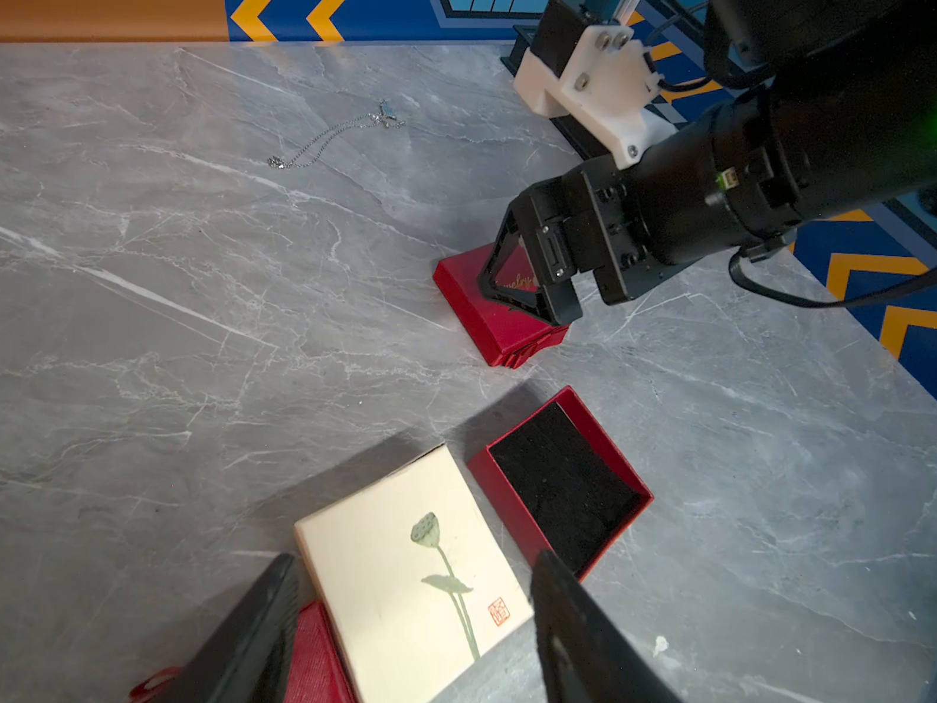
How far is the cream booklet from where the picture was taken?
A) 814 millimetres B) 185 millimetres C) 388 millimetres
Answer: B
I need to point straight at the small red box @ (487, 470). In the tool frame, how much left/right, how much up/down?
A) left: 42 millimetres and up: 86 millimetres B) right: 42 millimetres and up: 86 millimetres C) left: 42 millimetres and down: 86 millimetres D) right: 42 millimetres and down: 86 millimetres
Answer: D
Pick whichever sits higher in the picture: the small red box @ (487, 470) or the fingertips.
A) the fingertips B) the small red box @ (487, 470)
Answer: B
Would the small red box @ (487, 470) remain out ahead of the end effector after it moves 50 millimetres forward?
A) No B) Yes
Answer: B
